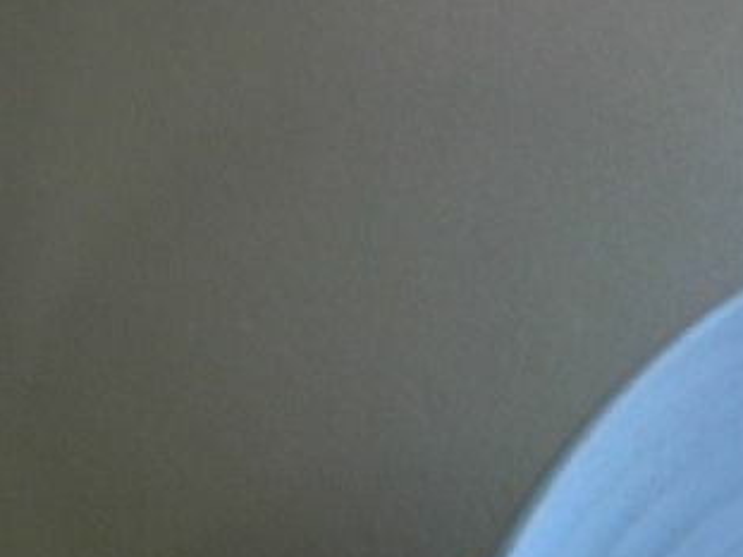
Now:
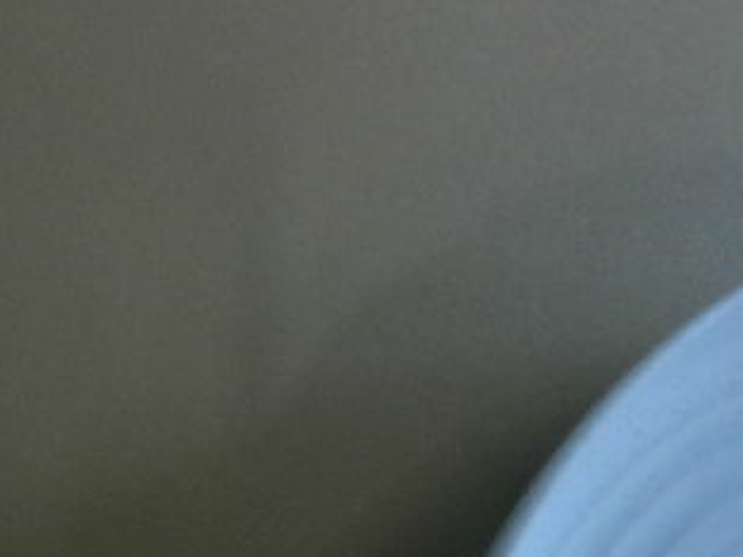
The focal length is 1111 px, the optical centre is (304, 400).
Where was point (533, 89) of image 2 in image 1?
[494, 339]
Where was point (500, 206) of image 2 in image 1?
[467, 431]
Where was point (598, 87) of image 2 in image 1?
[543, 335]
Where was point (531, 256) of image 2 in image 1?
[490, 469]
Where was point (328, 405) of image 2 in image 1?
out of view
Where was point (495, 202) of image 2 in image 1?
[463, 427]
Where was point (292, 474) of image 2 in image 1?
out of view
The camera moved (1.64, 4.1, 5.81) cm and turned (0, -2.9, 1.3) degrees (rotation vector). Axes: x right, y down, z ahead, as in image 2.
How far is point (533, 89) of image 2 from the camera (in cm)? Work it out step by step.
Same point in image 1: (494, 339)
Lens distortion: small
Without the rotation = (494, 339) rotated by (0, 2.9, -1.3) degrees = (551, 333)
Parallax in y = 333 - 89 = 244 px
Pixels from centre = 333 - 400 = -67 px
Depth = (focal length · move down - pixels from centre · move ahead) / parallax = (1111 · 4.1 - (-67) · 5.81) / 244 = (4555.1 - (-389.27)) / 244 = 4944.37 / 244 = 20.3 cm
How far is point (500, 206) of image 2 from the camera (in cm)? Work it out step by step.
Same point in image 1: (467, 431)
Lens distortion: small
Without the rotation = (467, 431) rotated by (0, 2.9, -1.3) degrees = (526, 427)
Parallax in y = 427 - 206 = 221 px
Pixels from centre = 427 - 400 = 27 px
Depth = (focal length · move down - pixels from centre · move ahead) / parallax = (1111 · 4.1 - 27 · 5.81) / 221 = (4555.1 - 156.87) / 221 = 4398.23 / 221 = 19.9 cm
